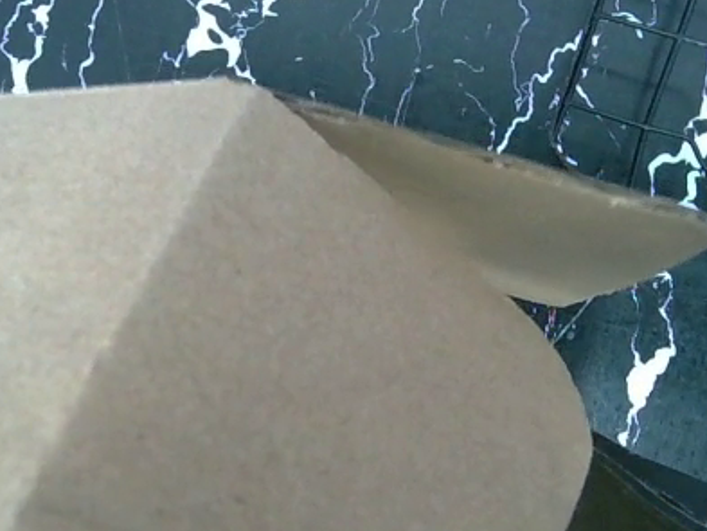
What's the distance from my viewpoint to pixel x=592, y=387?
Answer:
29.8cm
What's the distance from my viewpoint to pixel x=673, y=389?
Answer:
29.3cm
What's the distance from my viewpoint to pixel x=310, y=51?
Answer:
32.9cm
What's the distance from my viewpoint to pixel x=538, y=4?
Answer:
31.5cm
